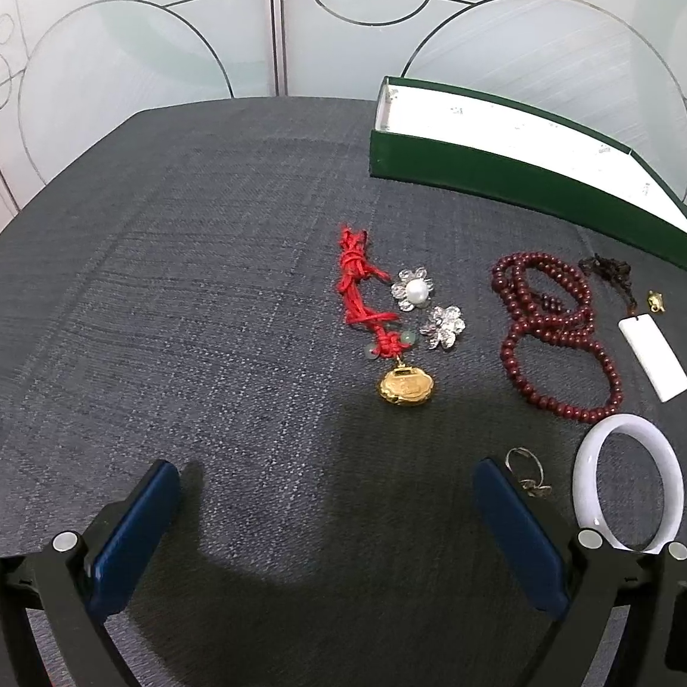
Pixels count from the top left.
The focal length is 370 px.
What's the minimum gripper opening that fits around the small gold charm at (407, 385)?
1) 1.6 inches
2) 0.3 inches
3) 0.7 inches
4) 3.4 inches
3
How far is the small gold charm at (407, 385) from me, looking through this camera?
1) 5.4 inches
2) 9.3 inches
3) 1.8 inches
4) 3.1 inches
1
